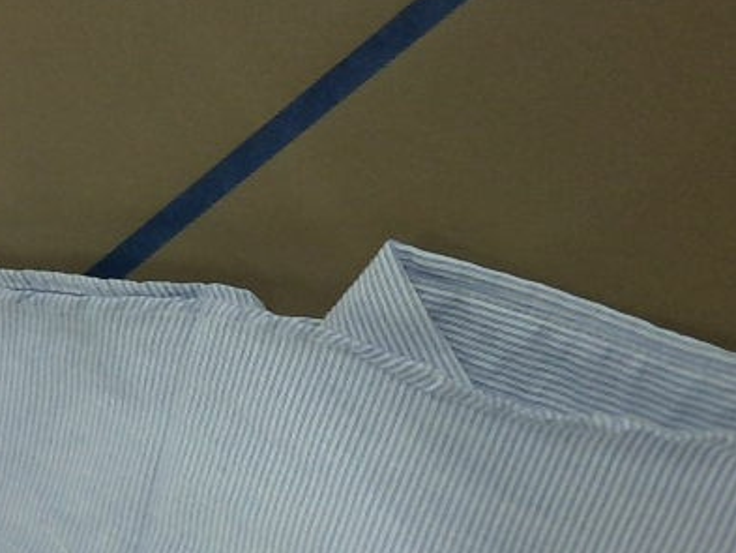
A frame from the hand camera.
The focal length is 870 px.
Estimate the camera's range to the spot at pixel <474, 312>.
10.3 in
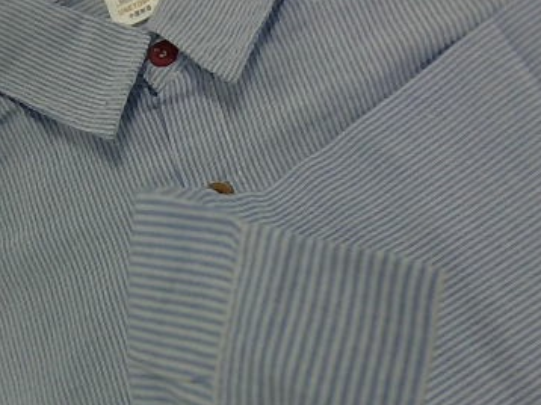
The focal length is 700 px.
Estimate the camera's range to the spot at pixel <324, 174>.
11.3 in
